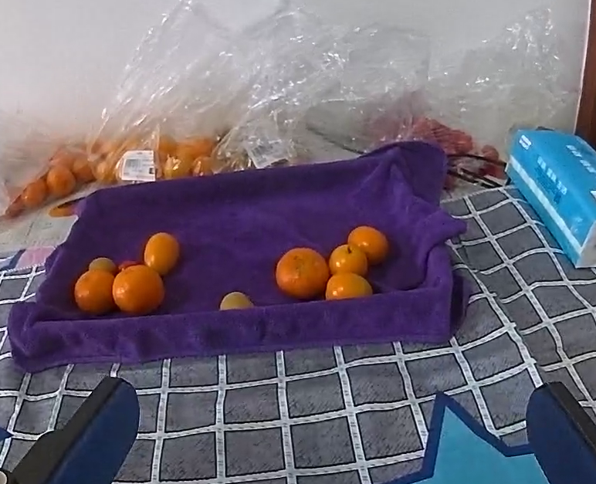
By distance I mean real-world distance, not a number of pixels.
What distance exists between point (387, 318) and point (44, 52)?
22.60 inches

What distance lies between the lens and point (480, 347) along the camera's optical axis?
0.315 m

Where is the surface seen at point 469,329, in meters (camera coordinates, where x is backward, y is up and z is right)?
(-0.335, -0.065, 0.127)

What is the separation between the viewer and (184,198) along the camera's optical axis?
0.491 m

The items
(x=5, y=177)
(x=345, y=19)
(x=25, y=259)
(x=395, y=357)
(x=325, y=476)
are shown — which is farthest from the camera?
(x=345, y=19)

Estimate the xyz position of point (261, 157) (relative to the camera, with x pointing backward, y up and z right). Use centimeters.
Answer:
(-52.6, 9.4, -4.1)

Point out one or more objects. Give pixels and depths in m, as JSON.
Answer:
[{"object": "blue tissue pack", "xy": [580, 195], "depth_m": 0.357}]

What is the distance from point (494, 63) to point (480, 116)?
7.3 centimetres

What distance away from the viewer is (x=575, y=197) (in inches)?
14.15

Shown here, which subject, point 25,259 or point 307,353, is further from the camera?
point 25,259

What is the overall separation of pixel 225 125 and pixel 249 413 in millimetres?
374

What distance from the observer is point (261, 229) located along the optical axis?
1.500 ft

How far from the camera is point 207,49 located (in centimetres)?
52.5

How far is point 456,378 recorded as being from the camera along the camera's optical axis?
0.991 ft

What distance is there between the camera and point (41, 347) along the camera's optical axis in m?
0.331

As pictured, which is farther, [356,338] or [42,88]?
[42,88]

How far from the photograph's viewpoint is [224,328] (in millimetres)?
331

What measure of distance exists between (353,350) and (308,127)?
26.6cm
